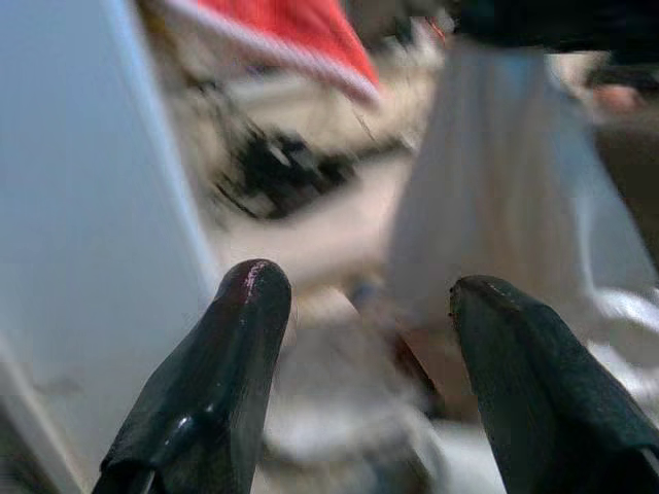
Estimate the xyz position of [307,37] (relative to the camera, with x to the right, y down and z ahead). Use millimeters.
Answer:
(-19, -158, 315)

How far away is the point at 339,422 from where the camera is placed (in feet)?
0.958

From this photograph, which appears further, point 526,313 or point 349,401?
point 349,401

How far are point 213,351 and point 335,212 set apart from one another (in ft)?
2.498

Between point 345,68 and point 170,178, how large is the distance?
0.160 m

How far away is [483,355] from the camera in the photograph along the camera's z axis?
0.085m

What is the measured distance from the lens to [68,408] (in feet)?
0.967

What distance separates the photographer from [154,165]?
267mm

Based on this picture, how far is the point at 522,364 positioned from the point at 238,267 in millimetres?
61

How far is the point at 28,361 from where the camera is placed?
0.894 feet

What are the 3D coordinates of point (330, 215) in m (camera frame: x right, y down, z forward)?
(-0.005, -0.061, 0.814)

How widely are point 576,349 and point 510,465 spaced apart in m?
0.024

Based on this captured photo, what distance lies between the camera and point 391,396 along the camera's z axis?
11.74 inches

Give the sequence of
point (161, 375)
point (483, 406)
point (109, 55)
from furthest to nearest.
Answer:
1. point (109, 55)
2. point (483, 406)
3. point (161, 375)

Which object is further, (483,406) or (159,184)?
(159,184)

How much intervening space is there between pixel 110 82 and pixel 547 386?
27.4 cm

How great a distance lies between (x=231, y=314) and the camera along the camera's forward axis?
73mm

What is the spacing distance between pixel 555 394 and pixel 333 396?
0.898 feet

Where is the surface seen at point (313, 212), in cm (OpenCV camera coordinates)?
(-3.8, -6.8, 82.3)

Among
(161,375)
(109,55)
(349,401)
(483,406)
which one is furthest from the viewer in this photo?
(349,401)

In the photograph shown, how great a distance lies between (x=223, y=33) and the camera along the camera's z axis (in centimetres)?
29.7

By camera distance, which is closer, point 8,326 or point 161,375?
point 161,375

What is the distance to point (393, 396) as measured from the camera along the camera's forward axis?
29.7 centimetres
